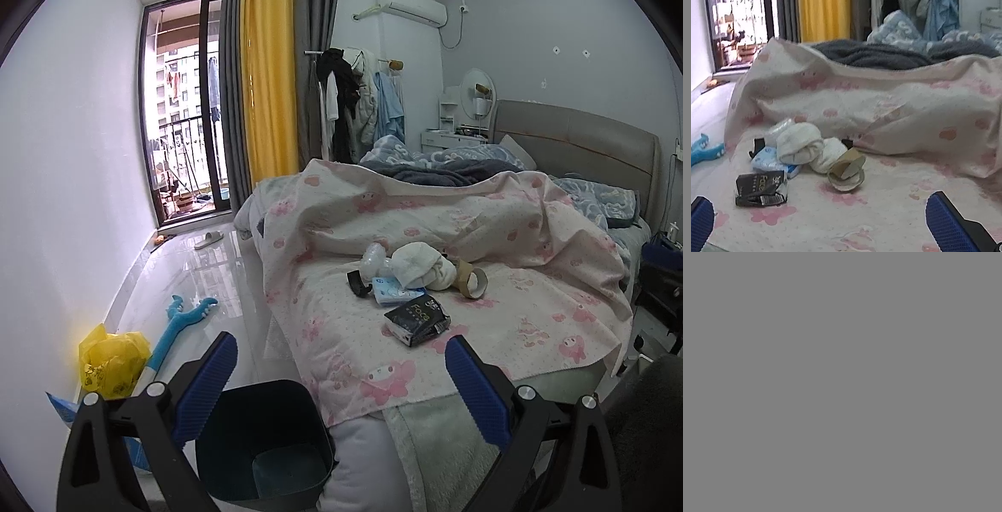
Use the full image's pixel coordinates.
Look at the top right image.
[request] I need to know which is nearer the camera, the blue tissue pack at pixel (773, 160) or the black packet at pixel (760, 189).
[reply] Between the blue tissue pack at pixel (773, 160) and the black packet at pixel (760, 189), the one more in the foreground is the black packet.
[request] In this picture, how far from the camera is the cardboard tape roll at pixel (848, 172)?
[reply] The cardboard tape roll at pixel (848, 172) is at a depth of 15.2 inches.
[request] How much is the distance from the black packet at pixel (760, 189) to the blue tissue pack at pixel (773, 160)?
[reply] The black packet at pixel (760, 189) and the blue tissue pack at pixel (773, 160) sit about 3.1 inches from each other.
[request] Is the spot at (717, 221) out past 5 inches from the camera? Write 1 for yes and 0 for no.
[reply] 1
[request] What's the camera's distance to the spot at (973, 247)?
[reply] The distance between the lens and the spot at (973, 247) is 3.1 inches.
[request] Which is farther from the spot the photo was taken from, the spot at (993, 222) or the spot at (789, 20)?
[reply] For the spot at (993, 222) versus the spot at (789, 20), the deeper object is the spot at (789, 20).
